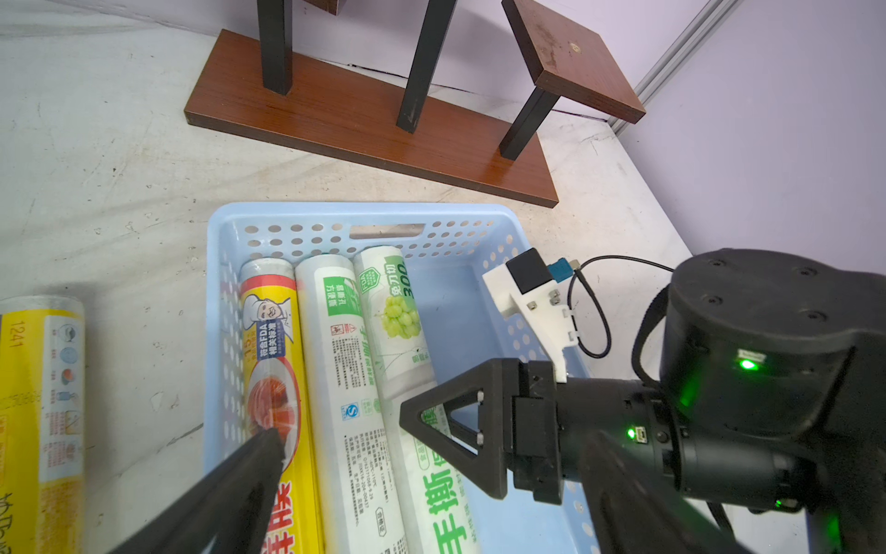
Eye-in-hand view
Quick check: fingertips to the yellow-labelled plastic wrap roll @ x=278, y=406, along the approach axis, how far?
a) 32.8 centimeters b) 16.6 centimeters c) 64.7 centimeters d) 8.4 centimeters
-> d
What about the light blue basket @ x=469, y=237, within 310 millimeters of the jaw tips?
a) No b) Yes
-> b
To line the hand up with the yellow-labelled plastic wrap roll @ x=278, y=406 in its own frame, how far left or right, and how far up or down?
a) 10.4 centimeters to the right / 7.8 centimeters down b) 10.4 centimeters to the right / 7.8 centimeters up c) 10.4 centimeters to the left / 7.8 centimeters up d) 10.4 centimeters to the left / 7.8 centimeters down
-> d
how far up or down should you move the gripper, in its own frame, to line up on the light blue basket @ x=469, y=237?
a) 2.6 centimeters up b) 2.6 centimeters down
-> b
